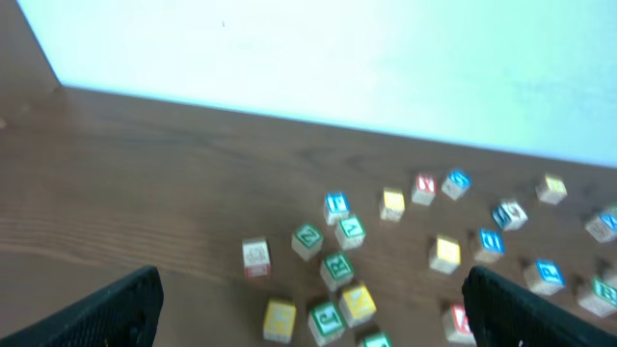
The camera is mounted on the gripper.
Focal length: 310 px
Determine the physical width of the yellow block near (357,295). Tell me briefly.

It measures about 30 millimeters.

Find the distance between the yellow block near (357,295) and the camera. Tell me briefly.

Close to 363 millimeters.

